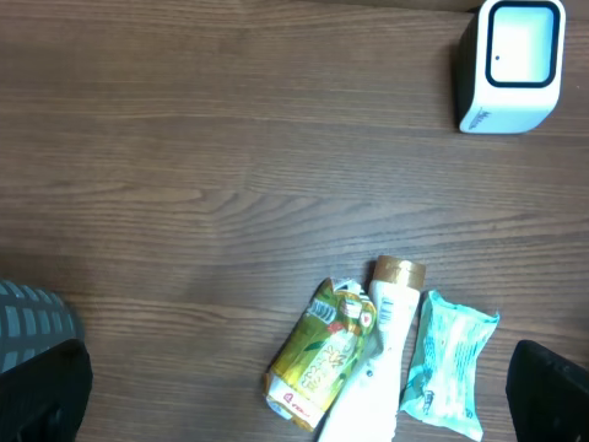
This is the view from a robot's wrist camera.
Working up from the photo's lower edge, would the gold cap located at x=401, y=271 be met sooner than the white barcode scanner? yes
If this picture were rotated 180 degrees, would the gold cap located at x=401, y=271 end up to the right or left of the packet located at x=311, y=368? left
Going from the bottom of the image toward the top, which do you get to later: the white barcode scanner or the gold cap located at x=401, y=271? the white barcode scanner
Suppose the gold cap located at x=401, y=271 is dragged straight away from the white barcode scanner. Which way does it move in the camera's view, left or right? left
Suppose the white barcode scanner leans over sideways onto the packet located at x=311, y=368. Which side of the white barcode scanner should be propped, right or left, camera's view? left
